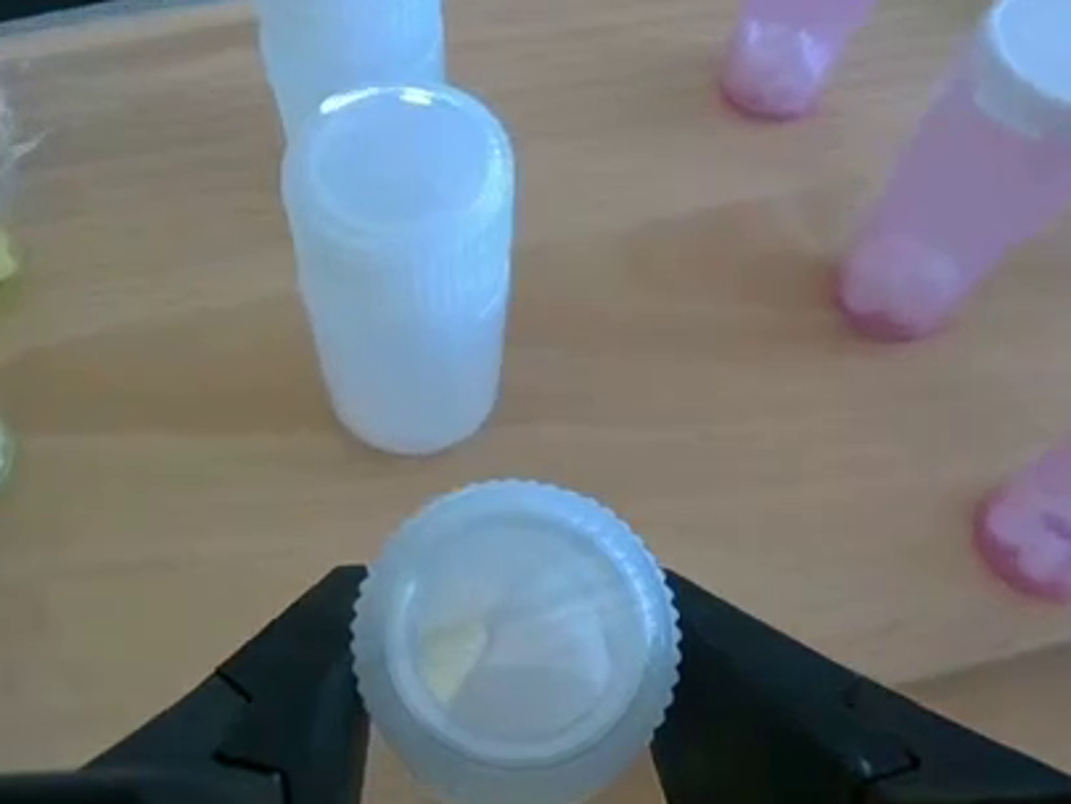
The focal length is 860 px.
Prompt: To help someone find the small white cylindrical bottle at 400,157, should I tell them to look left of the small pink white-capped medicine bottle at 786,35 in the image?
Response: Yes.

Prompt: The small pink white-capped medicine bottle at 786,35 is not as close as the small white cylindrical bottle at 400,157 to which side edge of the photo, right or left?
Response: Left.

